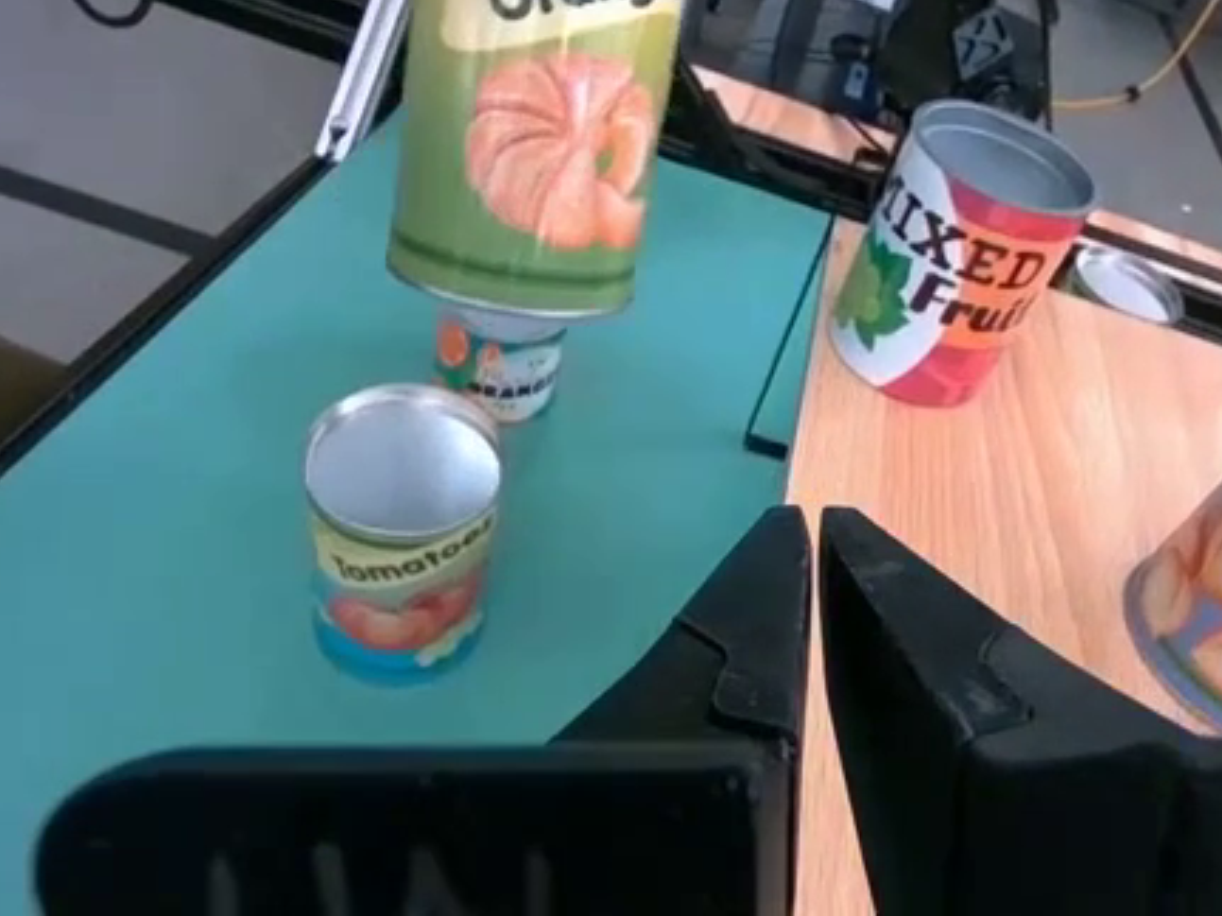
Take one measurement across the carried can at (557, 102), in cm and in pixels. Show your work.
Physical span ≈ 6.0 cm
Edge pixels: (406, 86), (660, 113)
Span in pixels = √((660 − 406)² + (113 − 86)²) = 255 px
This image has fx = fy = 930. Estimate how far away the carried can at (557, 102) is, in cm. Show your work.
Depth = focal length × physical span ÷ span in pixels = 930 × 6.0 ÷ 255 = 21.9 cm
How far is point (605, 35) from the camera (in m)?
0.21
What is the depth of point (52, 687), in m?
0.32
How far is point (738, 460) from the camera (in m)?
0.48
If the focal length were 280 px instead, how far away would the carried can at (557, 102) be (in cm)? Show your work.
Depth = focal length × physical span ÷ span in pixels = 280 × 6.0 ÷ 255 = 6.6 cm
